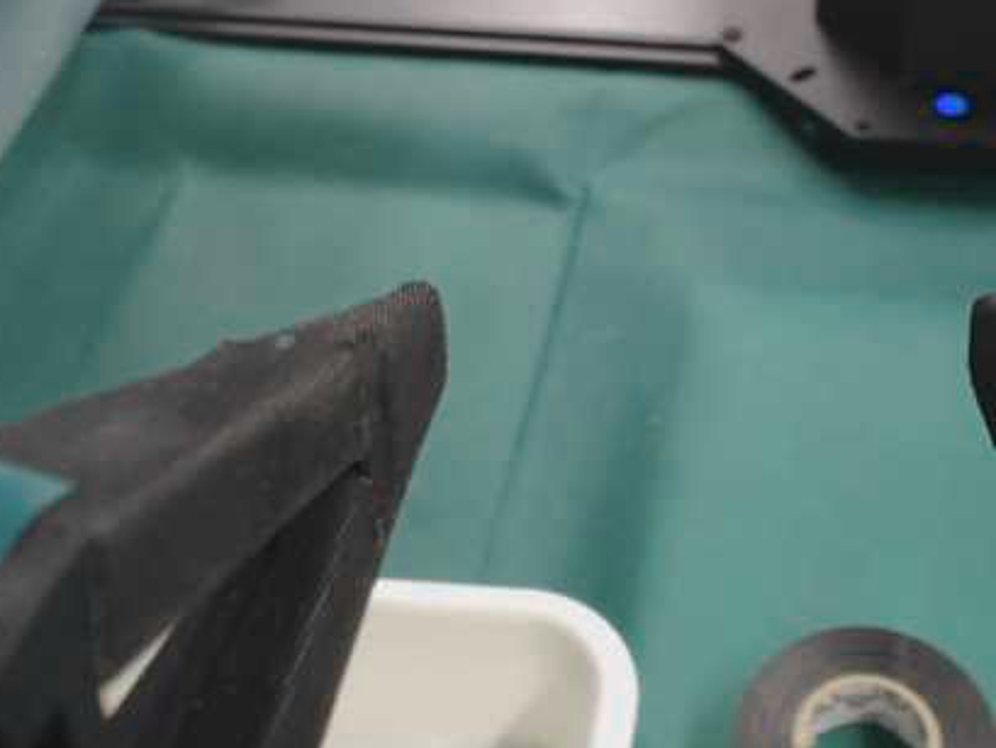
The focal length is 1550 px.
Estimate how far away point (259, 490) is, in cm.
10.5
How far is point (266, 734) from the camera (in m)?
0.120
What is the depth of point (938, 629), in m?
0.439
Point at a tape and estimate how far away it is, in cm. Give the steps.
Pixel: (855, 673)
Endpoints: (741, 707), (987, 707)
Size in the image = 987 − 741 = 246 px
Actual size ≈ 6.3 cm
Distance = focal length × actual size ÷ size in the image = 1550 × 6.3 ÷ 246 = 39.7 cm
